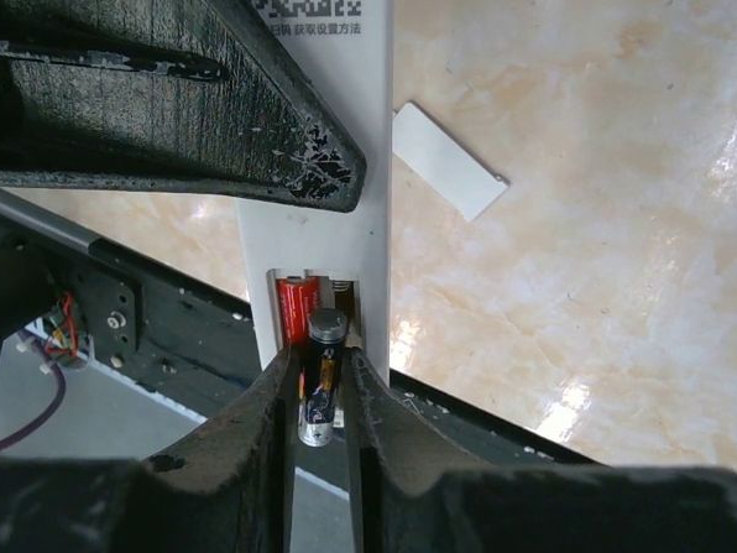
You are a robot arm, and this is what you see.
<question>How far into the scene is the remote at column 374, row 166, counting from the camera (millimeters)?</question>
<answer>I'd say 111 mm.</answer>
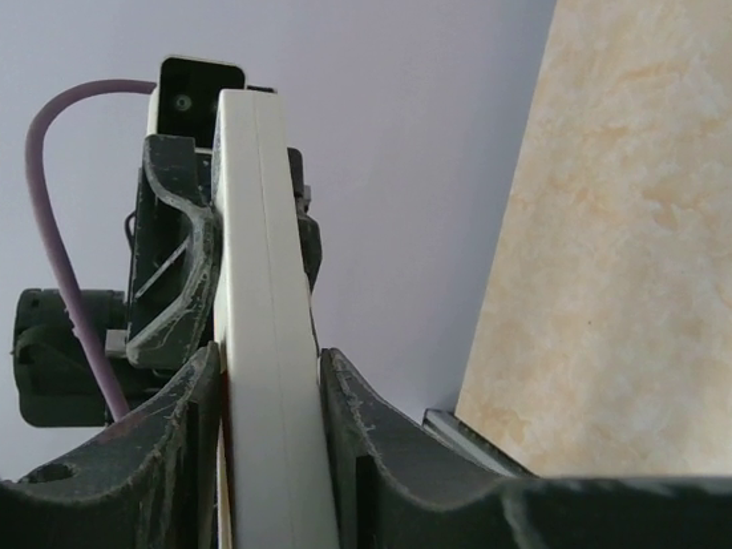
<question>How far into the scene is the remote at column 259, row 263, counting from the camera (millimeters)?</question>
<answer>I'd say 135 mm.</answer>
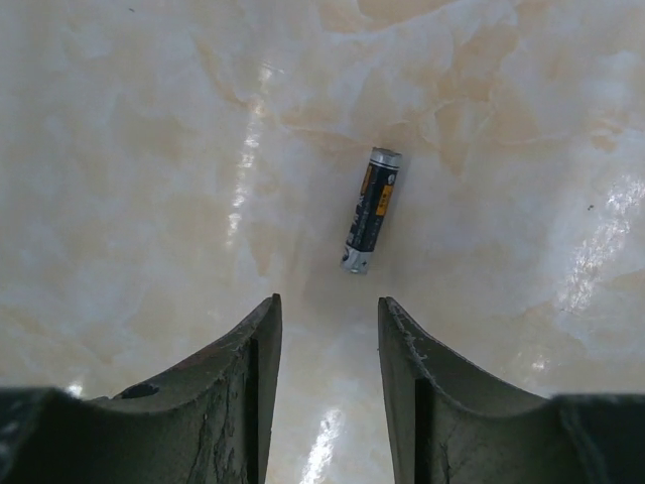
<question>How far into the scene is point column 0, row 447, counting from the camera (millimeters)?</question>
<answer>I'd say 32 mm.</answer>
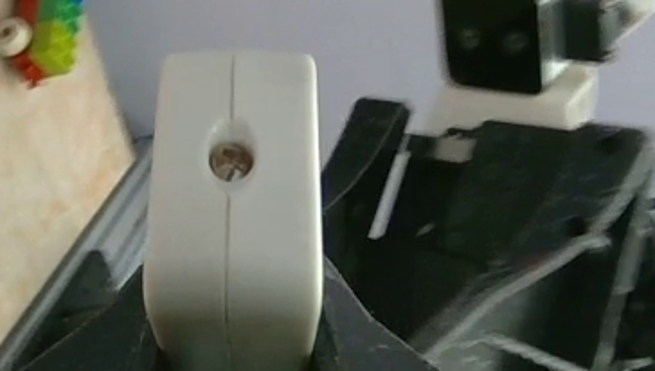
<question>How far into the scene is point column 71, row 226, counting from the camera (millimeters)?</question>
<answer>I'd say 663 mm.</answer>
